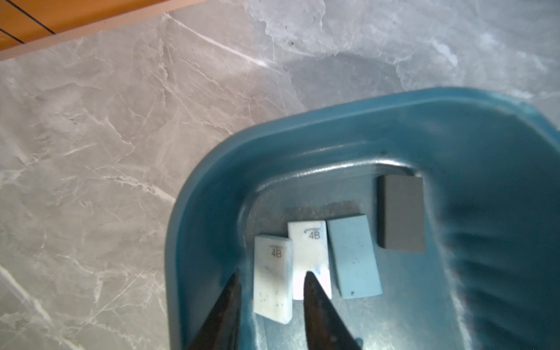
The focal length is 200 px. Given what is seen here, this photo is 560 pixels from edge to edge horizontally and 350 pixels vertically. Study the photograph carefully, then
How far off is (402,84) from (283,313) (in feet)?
0.557

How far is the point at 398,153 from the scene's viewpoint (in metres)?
0.127

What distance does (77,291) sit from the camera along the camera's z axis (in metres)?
0.146

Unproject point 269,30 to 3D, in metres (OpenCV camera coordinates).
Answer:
(-0.004, -0.108, 0.161)

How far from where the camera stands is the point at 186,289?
0.266ft

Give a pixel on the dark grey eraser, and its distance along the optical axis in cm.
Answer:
[401, 214], 12.3 cm

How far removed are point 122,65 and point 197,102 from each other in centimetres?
7.5

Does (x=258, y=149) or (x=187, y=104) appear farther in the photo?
(x=187, y=104)

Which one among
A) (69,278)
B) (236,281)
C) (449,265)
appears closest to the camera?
(236,281)

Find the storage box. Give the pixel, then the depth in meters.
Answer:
(333,127), 0.088 meters

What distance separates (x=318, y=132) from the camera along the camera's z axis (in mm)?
89

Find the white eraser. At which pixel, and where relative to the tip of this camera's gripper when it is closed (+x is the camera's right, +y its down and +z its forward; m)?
(274, 278), offset (0.000, 0.012, 0.026)

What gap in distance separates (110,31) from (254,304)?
0.786ft

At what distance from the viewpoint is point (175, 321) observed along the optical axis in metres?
0.075

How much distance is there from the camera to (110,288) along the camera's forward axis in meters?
0.145

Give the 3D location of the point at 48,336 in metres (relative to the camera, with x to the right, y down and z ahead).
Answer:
(-0.165, 0.114, 0.144)

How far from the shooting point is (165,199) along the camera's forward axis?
0.150 metres

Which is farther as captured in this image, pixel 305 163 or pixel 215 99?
pixel 215 99

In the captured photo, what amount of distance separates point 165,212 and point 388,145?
0.161 meters

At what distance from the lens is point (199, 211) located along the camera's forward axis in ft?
0.295
